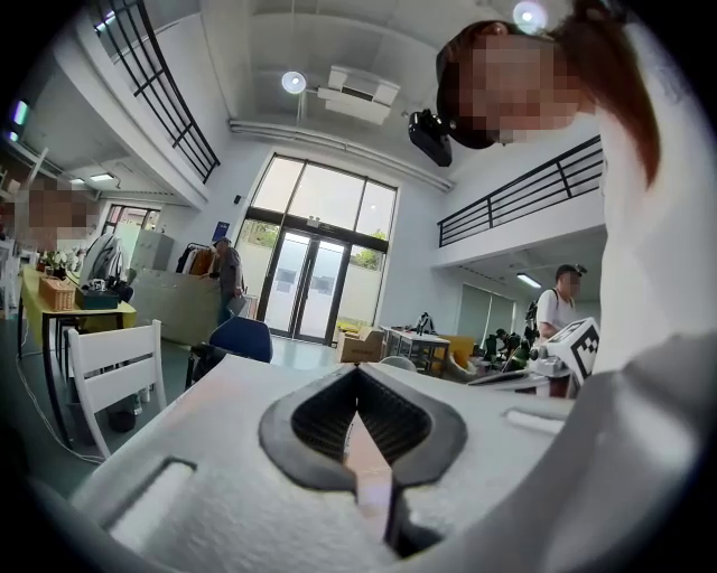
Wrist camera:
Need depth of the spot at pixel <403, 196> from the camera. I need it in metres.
4.208 m

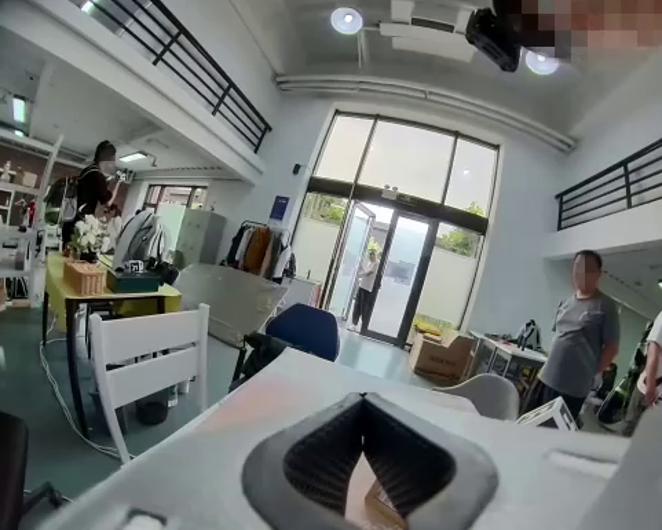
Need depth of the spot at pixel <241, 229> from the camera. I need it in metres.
3.669 m

